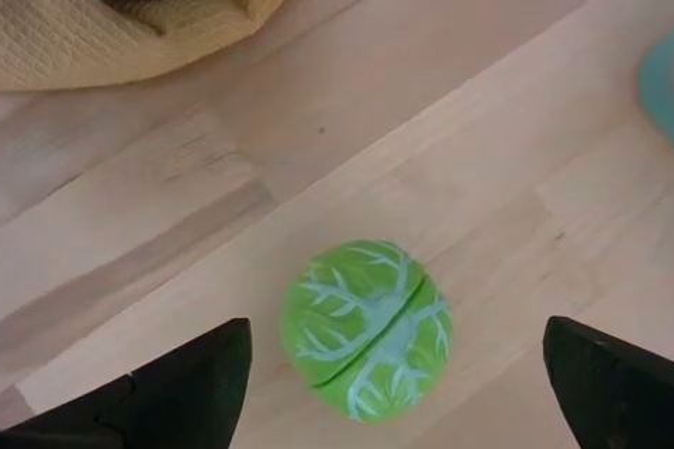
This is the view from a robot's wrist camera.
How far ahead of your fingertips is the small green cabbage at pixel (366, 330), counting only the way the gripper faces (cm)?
0.7 cm from the fingertips.

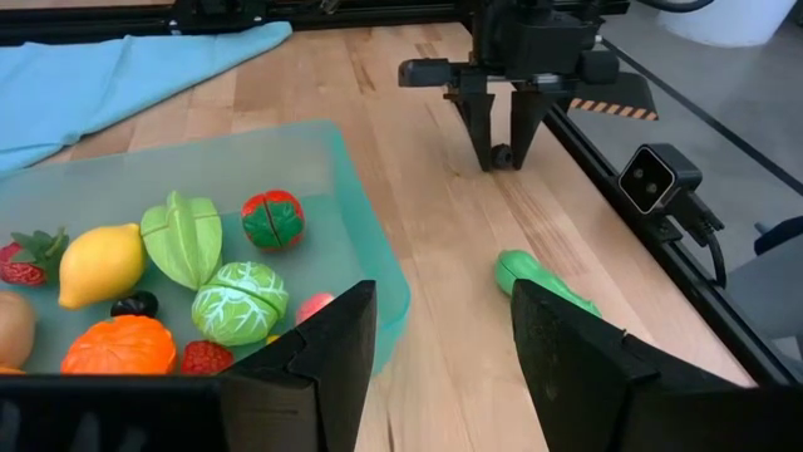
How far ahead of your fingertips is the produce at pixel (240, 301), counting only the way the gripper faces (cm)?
10.3 cm from the fingertips.

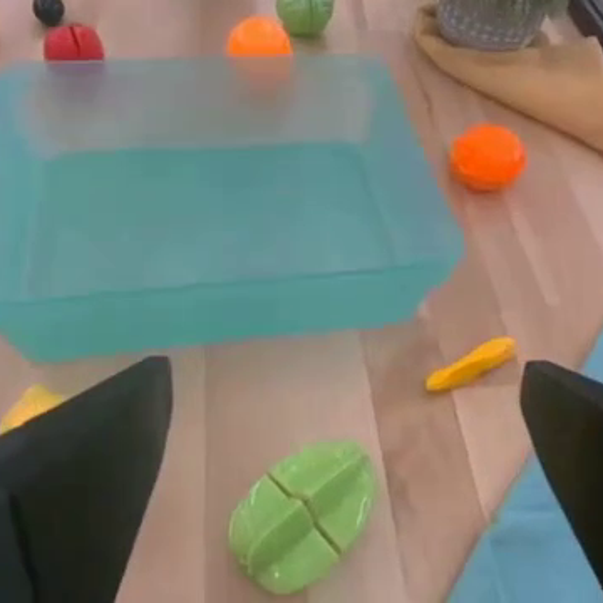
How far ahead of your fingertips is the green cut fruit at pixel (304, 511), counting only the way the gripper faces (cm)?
9.0 cm from the fingertips.

